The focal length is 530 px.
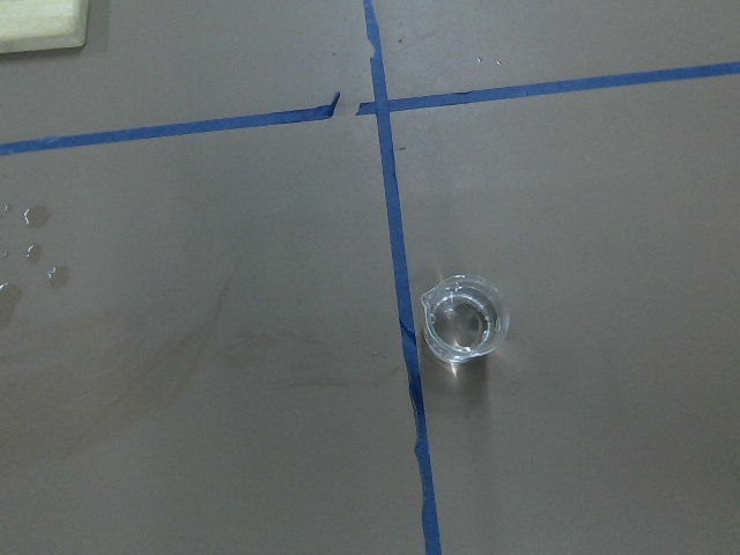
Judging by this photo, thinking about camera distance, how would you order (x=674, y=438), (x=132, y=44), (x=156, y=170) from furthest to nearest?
1. (x=132, y=44)
2. (x=156, y=170)
3. (x=674, y=438)

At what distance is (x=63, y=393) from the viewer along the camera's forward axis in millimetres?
372

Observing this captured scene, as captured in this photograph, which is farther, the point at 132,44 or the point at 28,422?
the point at 132,44

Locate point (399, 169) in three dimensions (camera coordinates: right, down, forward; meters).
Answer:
(0.021, -0.081, 0.405)

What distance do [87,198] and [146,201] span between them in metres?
0.046

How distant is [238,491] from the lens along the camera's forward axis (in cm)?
35.2

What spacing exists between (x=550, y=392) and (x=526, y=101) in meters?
0.221

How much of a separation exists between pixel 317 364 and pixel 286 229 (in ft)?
0.337

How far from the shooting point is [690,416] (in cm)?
35.4

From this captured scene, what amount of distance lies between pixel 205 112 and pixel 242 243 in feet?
0.375

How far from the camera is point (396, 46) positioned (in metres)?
0.431

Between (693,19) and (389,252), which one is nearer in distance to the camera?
(389,252)

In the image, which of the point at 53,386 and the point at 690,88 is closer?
the point at 53,386

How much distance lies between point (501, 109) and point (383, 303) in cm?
17.8

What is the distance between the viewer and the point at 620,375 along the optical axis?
1.188 ft

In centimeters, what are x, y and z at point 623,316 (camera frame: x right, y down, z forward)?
(17.5, 2.8, 37.2)

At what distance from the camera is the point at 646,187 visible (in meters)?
0.395

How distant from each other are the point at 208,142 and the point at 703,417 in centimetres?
40.4

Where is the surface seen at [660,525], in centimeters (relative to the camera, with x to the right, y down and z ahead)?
(18.4, 15.9, 33.8)

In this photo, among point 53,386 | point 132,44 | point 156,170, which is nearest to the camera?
point 53,386

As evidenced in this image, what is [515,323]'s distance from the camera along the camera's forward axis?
0.373 metres

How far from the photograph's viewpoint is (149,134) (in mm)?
419

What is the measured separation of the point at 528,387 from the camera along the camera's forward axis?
0.362 metres
